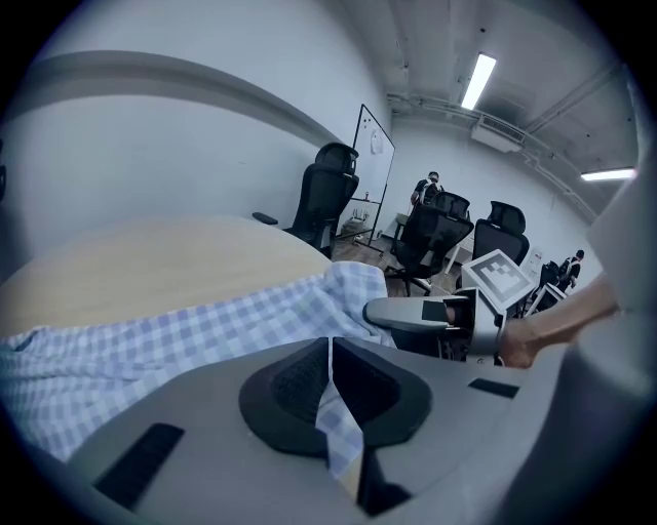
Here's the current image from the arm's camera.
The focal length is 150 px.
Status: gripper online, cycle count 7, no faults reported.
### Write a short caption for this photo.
A gripper holds a checked cloth at a round-edged table in an office with black chairs.

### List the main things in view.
Table, checked cloth, office chairs, whiteboard, grippers, people, ceiling lights

### Camera-to-pixel (410, 169) range? Round it. Tell me briefly.
2.9 m.

### The whiteboard at (373, 155) vs pixel (277, 339): how much deeper into the scene is the first? Round it. Tell me briefly.
1.3 m more distance.

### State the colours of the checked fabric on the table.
The checked fabric is light blue and white.

### In this picture, how far from the camera is pixel (335, 249)? Round it. Tell me briefly.
Approximately 2.4 m.

### How far does pixel (295, 143) sit from the whiteboard at (373, 155)? Round it. Tell me briefly.
Just about 0.8 m.

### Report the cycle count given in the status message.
7 cycles

